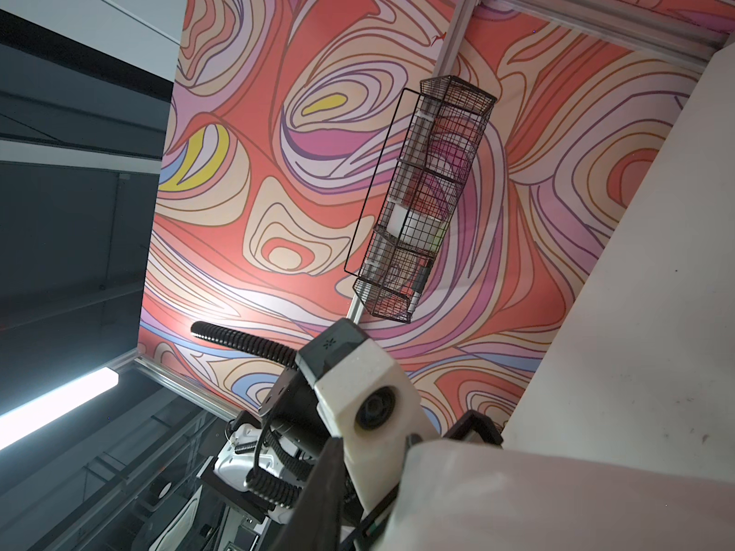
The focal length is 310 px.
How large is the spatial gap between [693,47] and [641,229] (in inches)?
11.26

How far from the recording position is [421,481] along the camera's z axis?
75mm

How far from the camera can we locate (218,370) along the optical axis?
2.796ft

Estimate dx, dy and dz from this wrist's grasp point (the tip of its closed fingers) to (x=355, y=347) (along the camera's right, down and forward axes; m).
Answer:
(-0.005, -0.024, 0.027)

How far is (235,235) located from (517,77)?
2.192 ft

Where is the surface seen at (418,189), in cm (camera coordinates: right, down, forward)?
(9.9, -15.7, 60.1)

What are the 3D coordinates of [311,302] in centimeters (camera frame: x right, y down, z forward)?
(-13.3, 6.1, 74.1)

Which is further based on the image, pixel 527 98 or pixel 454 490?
pixel 527 98

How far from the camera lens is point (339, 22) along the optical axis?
60.4cm

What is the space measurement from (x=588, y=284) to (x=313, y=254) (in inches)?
21.32

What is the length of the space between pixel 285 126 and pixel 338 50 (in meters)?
0.177

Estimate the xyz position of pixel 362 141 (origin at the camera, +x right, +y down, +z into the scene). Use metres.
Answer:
(-0.010, -0.260, 0.638)

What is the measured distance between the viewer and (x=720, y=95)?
1.290ft

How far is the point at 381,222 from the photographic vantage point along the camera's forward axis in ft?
2.073

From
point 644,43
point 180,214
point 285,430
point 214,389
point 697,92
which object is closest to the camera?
point 285,430

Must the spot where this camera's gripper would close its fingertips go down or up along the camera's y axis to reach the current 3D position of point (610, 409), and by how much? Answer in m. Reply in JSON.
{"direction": "down", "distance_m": 0.103}

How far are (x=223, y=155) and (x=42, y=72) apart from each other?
225.5cm

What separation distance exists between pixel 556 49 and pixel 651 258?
37.5cm

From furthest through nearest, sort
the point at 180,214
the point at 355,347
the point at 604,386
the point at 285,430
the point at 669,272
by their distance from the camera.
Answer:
the point at 180,214
the point at 604,386
the point at 669,272
the point at 285,430
the point at 355,347

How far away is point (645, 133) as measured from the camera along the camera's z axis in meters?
0.522

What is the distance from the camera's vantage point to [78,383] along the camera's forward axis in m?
0.747

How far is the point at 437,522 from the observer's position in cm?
6.2

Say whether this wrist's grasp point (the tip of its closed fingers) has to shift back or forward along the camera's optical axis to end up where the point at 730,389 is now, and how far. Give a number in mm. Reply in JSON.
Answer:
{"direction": "forward", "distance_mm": 159}

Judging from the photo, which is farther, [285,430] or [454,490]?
[285,430]

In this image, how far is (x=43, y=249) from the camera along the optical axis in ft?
7.575

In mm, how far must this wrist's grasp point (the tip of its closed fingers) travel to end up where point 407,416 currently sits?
48

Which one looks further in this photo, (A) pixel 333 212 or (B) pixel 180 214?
(B) pixel 180 214
